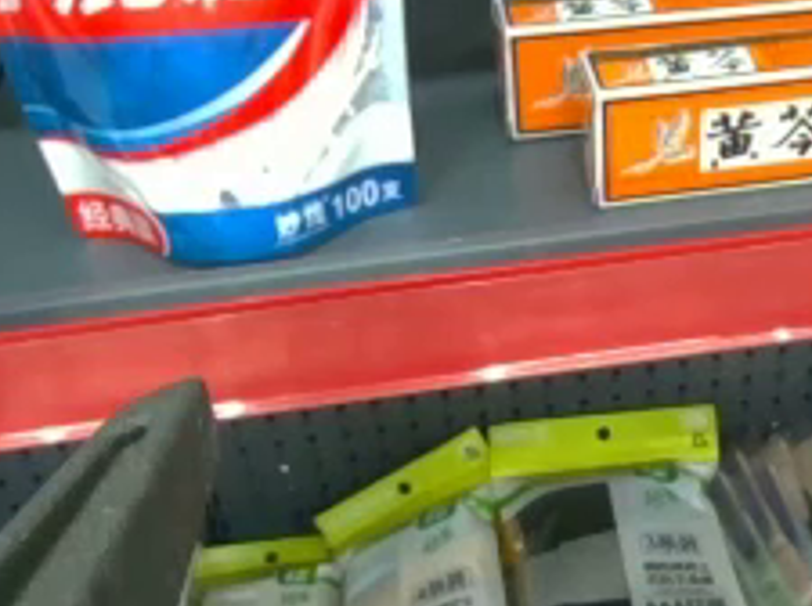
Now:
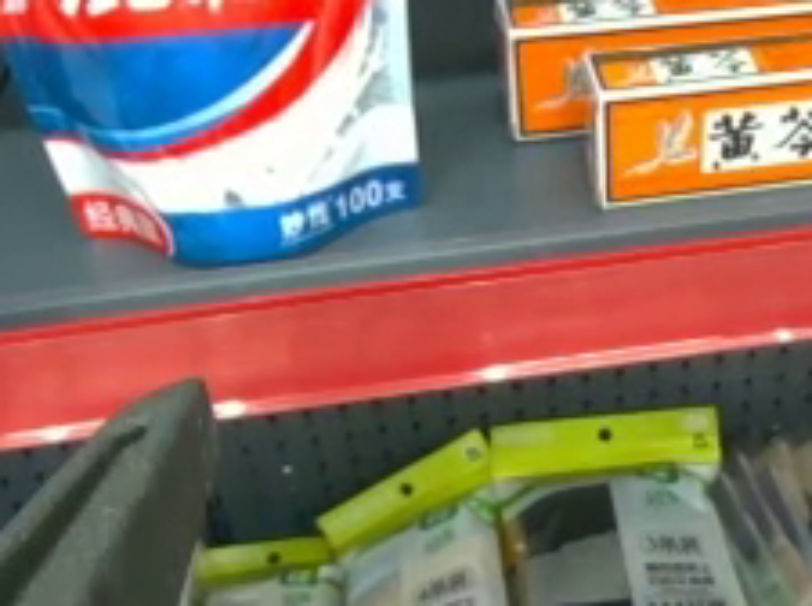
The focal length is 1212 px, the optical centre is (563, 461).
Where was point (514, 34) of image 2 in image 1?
[511, 32]
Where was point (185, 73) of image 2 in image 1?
[181, 72]
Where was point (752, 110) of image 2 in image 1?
[750, 108]
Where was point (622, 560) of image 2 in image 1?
[620, 560]
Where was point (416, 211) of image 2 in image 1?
[413, 210]
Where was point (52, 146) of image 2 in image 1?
[46, 145]
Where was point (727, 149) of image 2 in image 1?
[725, 148]
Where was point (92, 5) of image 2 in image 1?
[85, 3]
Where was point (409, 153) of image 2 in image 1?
[405, 152]
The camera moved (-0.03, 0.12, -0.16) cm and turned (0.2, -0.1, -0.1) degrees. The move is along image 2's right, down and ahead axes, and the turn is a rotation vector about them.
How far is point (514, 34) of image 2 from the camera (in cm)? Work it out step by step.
Match in image 1: (511, 32)
Lens distortion: small
Without the rotation = (511, 32) rotated by (-0.2, 0.1, 0.1) degrees = (514, 37)
Shift in y = 37 - 34 = 3 px, too small to triangulate
Depth by eye ≈ 44.5 cm
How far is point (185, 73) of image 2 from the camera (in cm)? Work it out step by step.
Match in image 1: (181, 72)
Lens distortion: small
Without the rotation = (181, 72) rotated by (-0.2, 0.1, 0.1) degrees = (184, 76)
Shift in y = 76 - 73 = 3 px, too small to triangulate
Depth by eye ≈ 38.3 cm
